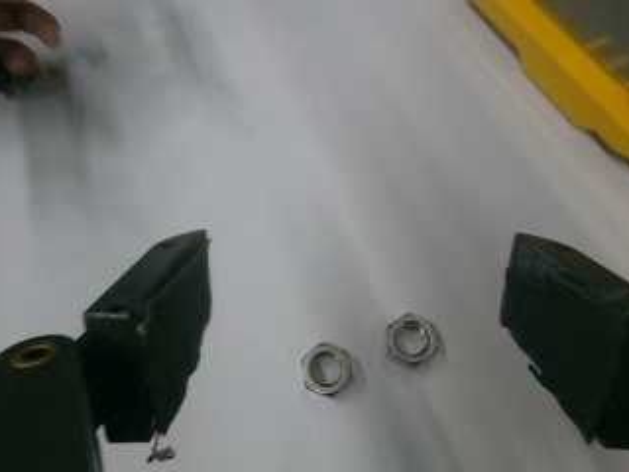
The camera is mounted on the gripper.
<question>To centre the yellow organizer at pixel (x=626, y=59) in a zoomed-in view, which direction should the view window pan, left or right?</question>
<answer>right</answer>
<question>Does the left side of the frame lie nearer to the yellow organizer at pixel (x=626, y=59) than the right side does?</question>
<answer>no</answer>
